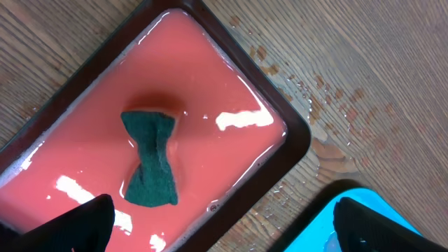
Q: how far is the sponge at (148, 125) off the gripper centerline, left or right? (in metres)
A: left 0.063
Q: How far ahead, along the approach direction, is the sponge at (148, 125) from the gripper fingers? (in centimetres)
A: 10.2
